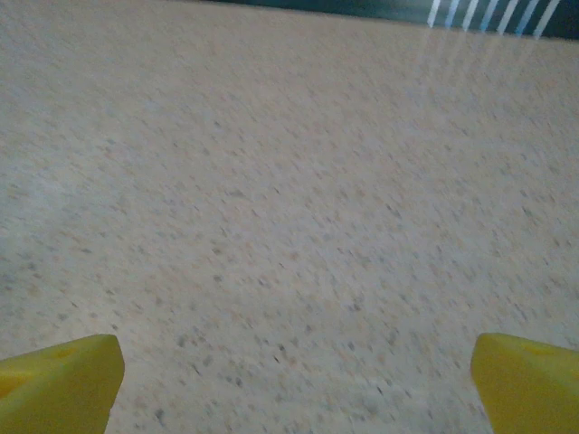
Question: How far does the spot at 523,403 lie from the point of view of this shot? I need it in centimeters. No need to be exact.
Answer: Roughly 7cm

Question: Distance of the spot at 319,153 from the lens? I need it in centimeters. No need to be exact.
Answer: Roughly 25cm

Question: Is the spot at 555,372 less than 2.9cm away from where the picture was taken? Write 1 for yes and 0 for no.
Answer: 0

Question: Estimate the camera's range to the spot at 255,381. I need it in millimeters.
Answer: Roughly 160mm

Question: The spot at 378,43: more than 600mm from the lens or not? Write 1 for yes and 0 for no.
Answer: 0

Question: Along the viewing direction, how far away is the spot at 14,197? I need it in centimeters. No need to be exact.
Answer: Roughly 22cm

